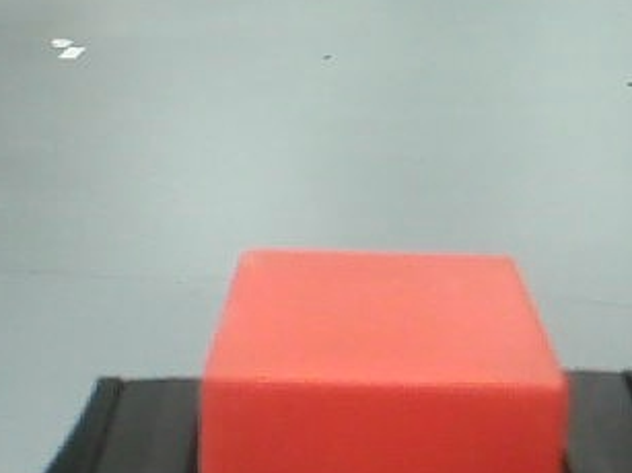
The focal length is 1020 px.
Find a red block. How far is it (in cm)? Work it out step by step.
Pixel: (385, 391)
Endpoints: (200, 464), (558, 472)
Size in the image = √((558 - 200)² + (472 - 464)²) = 358 px
Physical size ≈ 3.7 cm
Distance from the camera = focal length · physical size / size in the image = 1020 · 3.7 / 358 = 10.5 cm
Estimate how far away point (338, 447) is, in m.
0.104
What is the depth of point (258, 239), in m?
1.819
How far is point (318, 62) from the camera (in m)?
2.390
